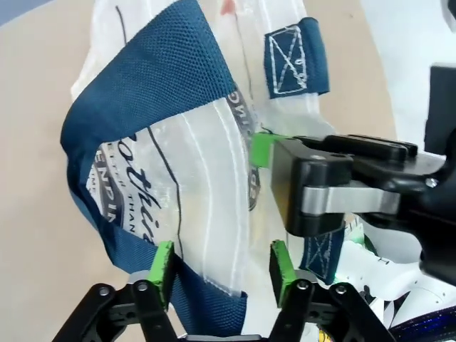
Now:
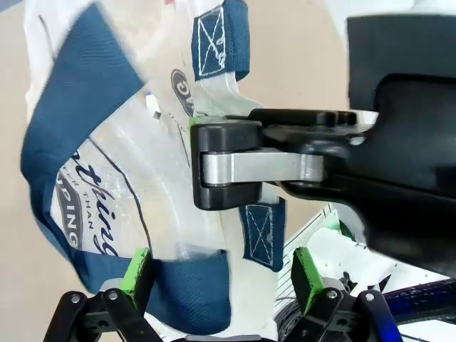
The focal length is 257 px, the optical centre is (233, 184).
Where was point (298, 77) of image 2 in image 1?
[338, 90]
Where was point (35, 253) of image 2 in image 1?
[68, 241]
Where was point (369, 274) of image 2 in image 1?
[388, 290]
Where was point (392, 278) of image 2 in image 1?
[411, 295]
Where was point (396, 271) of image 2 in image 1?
[416, 288]
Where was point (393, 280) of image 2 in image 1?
[412, 297]
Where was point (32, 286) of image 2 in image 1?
[61, 273]
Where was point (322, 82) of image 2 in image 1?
[360, 97]
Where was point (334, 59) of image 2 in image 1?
[372, 75]
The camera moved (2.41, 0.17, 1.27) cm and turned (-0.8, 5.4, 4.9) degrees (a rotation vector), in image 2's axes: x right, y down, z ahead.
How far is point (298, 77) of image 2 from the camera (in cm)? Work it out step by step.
Same point in image 1: (338, 90)
Lens distortion: too large to triangulate
Depth by eye ~ 52.4 cm
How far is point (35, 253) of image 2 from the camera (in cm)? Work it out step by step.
Same point in image 1: (68, 241)
Lens distortion: too large to triangulate
Depth by eye ~ 30.1 cm
